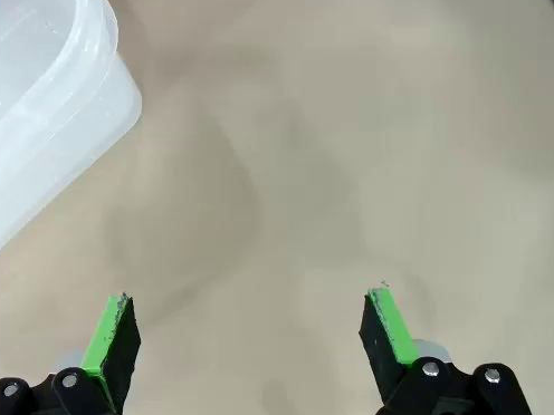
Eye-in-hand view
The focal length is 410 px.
How far away from the viewer does the spot at (254, 154) sit?
1) 0.246 m
2) 0.081 m
3) 0.141 m
4) 0.430 m
1
How far away from the viewer does the spot at (351, 5) sit?
1) 0.532 m
2) 0.118 m
3) 1.127 m
4) 0.251 m
4
How far away from the viewer does the spot at (305, 346) sit?
1) 0.466 m
2) 0.654 m
3) 0.236 m
4) 0.332 m
3
